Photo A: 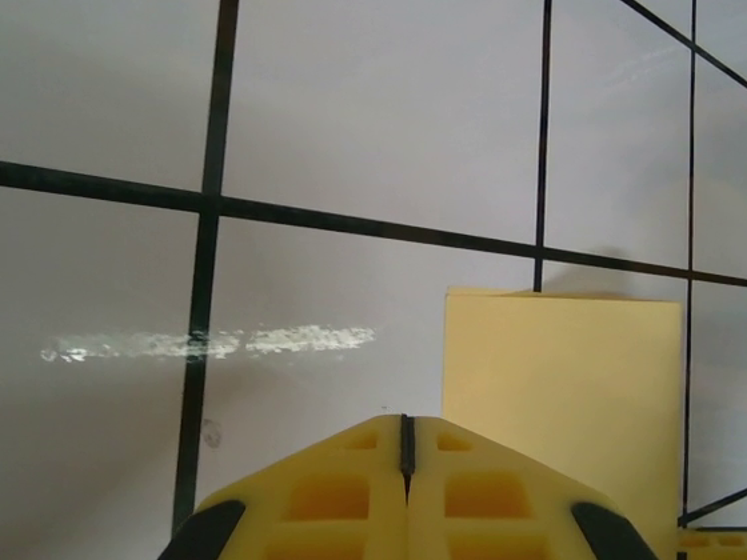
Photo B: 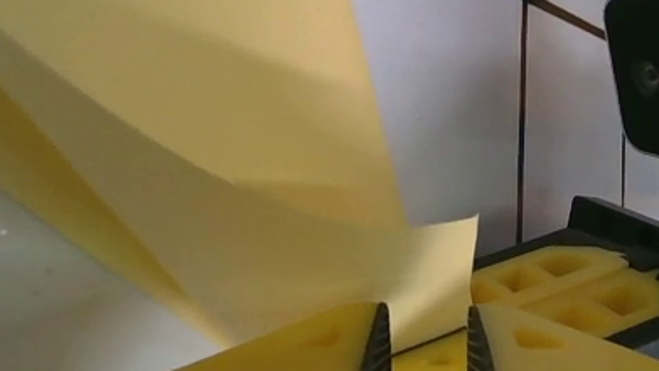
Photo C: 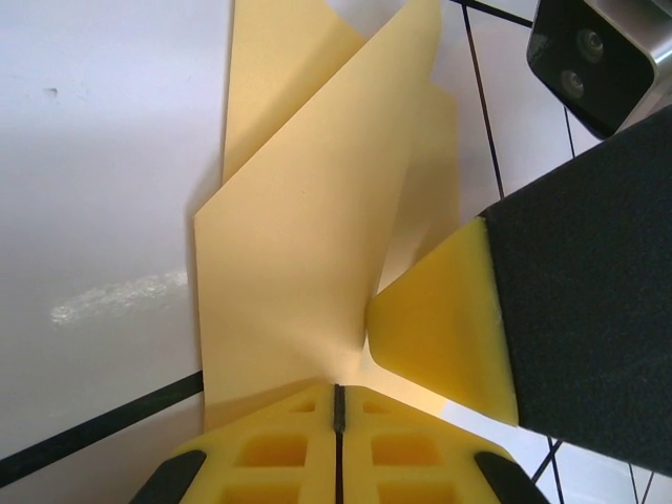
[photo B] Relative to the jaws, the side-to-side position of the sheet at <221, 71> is 1.4 inches left.
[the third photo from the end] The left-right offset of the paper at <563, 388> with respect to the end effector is 1.9 inches right.
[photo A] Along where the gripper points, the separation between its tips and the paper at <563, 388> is 2.2 inches.
